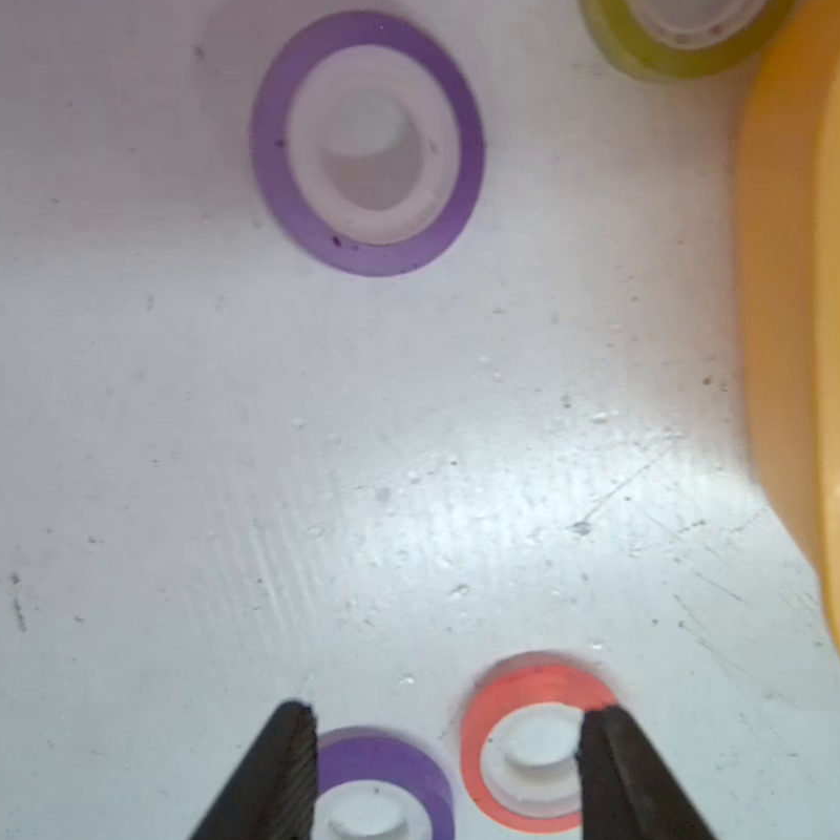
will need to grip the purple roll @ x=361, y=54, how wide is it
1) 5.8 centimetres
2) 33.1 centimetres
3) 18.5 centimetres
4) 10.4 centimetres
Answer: 1) 5.8 centimetres
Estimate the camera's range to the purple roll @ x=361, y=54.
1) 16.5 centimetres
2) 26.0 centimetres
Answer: 1) 16.5 centimetres
